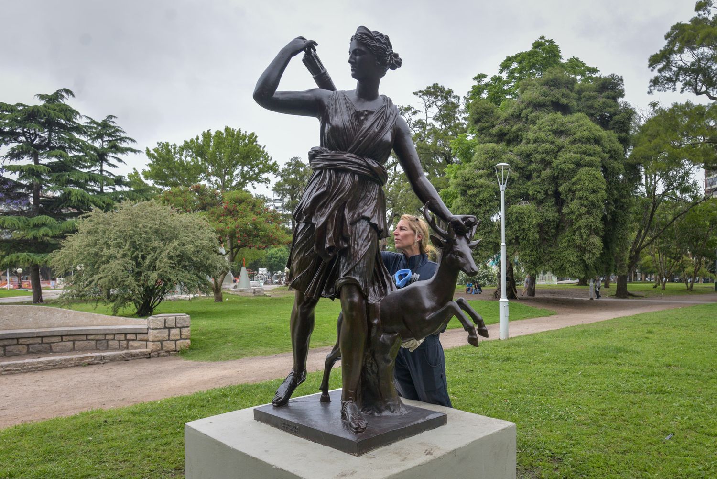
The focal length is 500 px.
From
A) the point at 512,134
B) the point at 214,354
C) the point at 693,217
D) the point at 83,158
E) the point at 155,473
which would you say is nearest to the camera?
the point at 155,473

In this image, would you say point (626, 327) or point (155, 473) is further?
point (626, 327)

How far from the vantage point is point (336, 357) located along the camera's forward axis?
3.26 m

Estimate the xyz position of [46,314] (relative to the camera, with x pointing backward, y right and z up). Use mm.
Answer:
(-11055, -6938, -1659)

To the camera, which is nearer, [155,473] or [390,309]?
[390,309]

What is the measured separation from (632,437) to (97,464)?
499 cm

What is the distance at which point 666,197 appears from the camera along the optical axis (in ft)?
107

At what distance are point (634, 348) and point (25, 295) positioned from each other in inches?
1443

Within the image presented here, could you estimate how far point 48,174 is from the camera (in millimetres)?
26188

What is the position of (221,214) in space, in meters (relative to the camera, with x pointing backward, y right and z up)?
(-23.19, -6.39, 1.18)

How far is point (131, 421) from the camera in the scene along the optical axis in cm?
575

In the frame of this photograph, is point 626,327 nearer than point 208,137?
Yes

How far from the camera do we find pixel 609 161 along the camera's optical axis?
2106 cm

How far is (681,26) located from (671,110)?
337 cm

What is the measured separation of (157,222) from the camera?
1558cm

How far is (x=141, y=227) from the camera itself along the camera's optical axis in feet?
49.6

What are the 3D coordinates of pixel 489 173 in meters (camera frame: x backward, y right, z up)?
(-21.81, 5.74, 2.87)

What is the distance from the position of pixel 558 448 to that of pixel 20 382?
867 cm

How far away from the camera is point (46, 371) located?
948 centimetres

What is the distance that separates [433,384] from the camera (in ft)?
11.9

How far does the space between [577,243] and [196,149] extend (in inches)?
898

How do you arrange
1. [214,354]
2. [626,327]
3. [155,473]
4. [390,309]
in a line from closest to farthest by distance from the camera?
1. [390,309]
2. [155,473]
3. [214,354]
4. [626,327]

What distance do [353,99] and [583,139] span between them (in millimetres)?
20579
